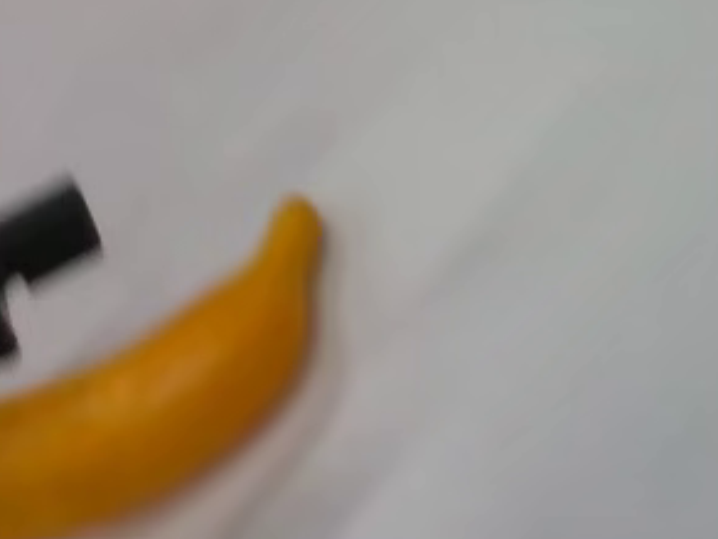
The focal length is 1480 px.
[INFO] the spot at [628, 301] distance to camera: 36.3 cm
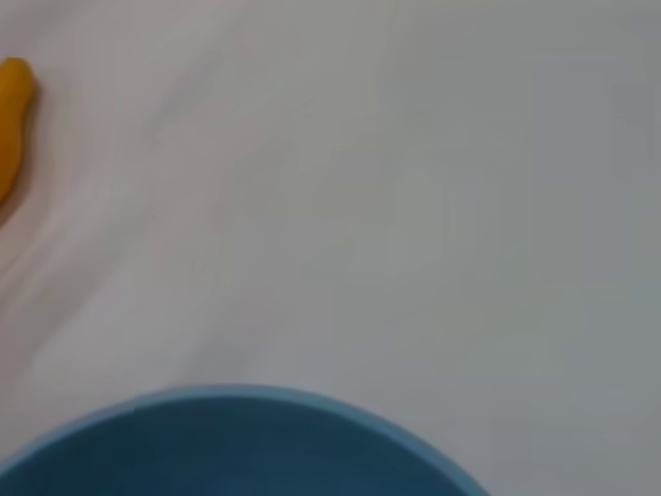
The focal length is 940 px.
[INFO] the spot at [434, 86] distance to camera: 27.6 cm
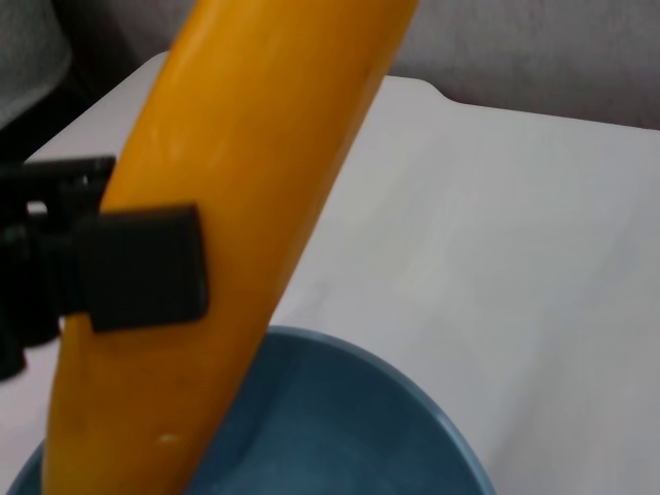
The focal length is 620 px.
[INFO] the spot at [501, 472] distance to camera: 27.3 cm
